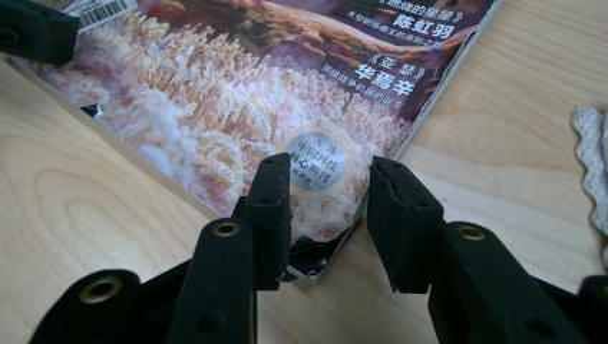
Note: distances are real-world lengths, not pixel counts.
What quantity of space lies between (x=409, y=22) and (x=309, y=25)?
43 mm

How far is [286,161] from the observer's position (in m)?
0.092

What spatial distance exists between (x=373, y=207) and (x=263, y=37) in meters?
0.090

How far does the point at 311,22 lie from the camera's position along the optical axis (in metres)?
0.137

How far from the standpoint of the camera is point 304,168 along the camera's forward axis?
101mm

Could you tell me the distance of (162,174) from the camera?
125 millimetres

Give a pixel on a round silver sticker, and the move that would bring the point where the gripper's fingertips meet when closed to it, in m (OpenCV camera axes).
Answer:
(314,162), offset (-0.005, -0.009, -0.010)

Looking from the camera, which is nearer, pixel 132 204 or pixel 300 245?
pixel 300 245

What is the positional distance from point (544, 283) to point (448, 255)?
0.059 ft

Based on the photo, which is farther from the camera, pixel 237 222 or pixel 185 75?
pixel 185 75

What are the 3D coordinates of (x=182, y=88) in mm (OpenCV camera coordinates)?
(-48, -33, 123)

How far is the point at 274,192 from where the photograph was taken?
74mm

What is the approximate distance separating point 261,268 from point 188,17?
4.99 inches

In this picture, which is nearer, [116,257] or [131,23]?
[116,257]

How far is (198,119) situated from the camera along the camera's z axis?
11.5cm

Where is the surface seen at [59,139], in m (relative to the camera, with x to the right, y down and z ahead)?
(-0.106, -0.014, 0.135)

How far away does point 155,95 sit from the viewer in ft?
0.431

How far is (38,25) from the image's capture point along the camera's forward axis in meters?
0.121
